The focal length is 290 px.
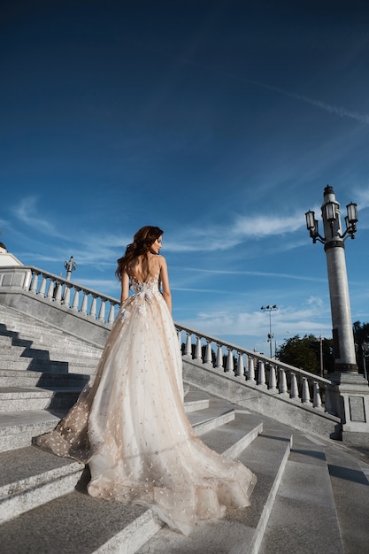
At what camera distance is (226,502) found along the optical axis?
94.6 inches

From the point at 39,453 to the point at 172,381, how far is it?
1325mm

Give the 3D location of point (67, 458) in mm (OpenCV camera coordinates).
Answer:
(-985, 1533, 2434)

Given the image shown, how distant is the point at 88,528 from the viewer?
174cm

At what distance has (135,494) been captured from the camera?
2.16m

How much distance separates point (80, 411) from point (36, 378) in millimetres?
2182

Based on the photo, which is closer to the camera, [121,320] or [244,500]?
[244,500]

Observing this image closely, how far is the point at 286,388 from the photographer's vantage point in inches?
320

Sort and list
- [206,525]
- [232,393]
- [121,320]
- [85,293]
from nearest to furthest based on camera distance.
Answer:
[206,525] → [121,320] → [232,393] → [85,293]

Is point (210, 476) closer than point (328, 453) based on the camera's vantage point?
Yes

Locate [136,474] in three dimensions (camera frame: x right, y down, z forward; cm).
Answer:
(-39, 161, 235)

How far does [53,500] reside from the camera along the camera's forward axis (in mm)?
2111

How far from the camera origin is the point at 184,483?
2.22m

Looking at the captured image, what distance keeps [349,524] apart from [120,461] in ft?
8.07

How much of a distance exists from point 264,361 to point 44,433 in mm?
6897

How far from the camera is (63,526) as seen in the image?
69.2 inches

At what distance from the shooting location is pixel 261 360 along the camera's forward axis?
28.2 ft

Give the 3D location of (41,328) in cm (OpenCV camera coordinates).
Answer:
(-432, 156, 869)

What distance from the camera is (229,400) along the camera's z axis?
26.9 ft

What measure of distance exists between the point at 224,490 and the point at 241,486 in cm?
25

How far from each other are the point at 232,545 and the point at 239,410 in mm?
6017

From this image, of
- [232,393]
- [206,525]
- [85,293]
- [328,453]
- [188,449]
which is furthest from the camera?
[85,293]
